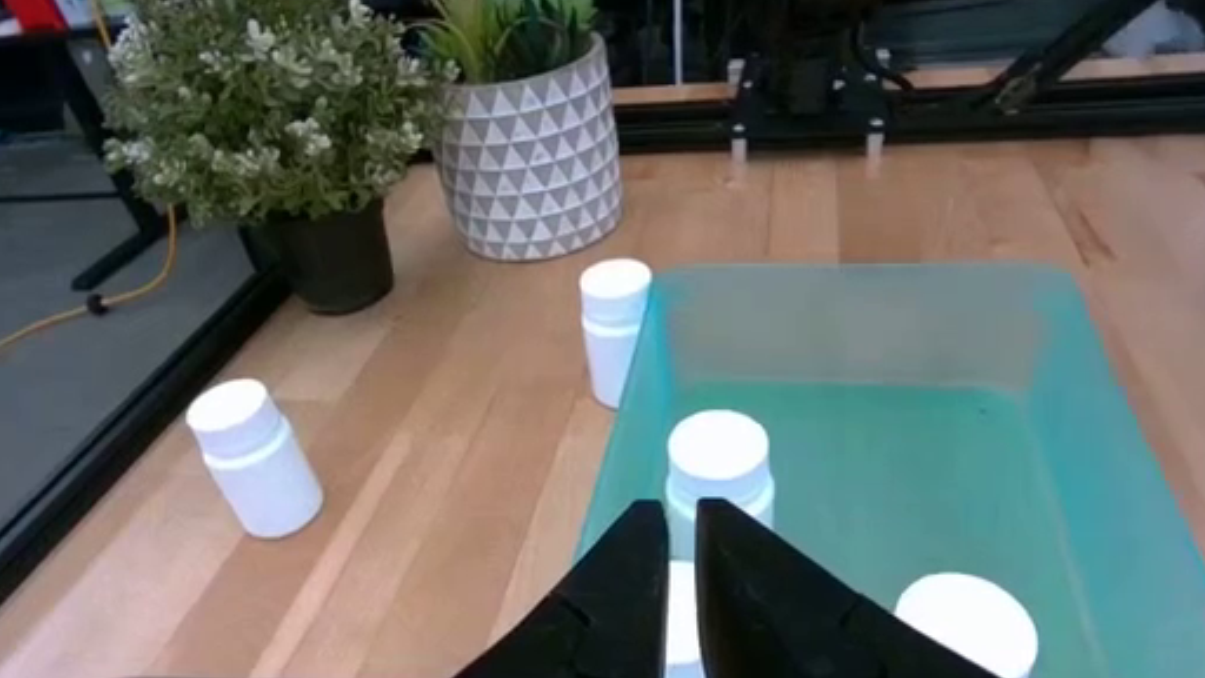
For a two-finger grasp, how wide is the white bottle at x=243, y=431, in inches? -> about 1.6 inches
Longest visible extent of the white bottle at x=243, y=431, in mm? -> about 76 millimetres
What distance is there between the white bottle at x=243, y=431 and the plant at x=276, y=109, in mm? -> about 180 millimetres
